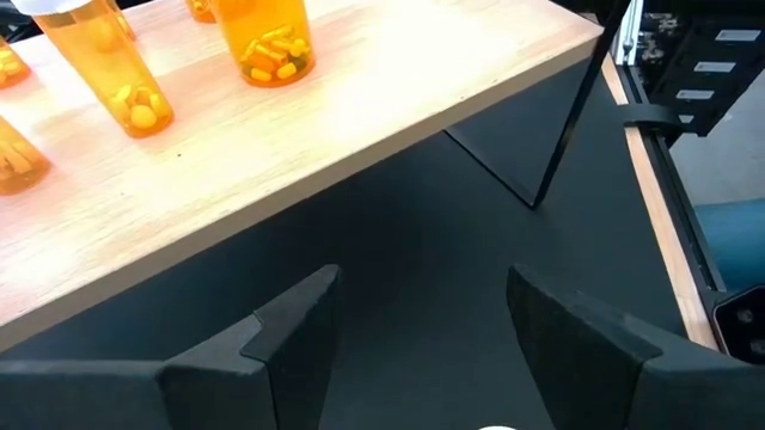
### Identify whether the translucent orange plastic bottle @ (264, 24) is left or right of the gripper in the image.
Left.

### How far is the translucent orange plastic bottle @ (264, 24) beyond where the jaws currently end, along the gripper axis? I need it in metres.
0.092 metres.

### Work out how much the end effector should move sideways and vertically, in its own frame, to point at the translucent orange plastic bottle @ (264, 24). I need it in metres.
Left 0.064 metres and up 0.078 metres.

